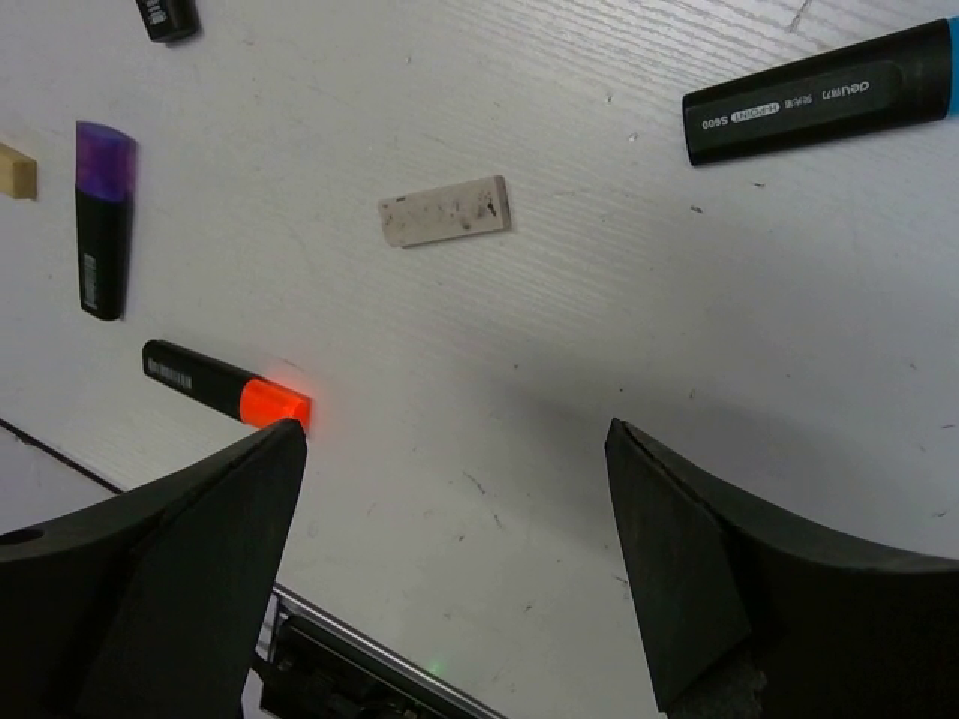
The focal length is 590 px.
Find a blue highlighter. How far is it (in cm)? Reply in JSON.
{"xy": [896, 81], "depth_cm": 17.2}
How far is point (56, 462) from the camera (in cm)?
40.7
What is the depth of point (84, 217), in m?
0.30
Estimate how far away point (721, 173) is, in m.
0.21
